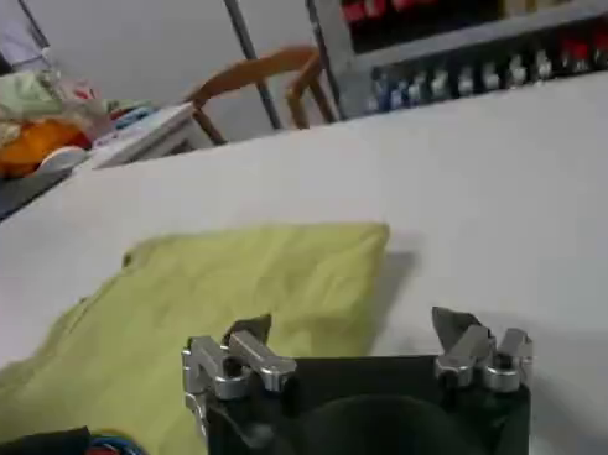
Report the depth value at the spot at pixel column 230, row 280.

351 mm.

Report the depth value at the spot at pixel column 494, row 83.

1132 mm.

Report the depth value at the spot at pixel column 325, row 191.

435 mm.

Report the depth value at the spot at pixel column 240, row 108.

2165 mm.

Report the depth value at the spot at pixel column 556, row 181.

309 mm.

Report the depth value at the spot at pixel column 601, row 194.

279 mm.

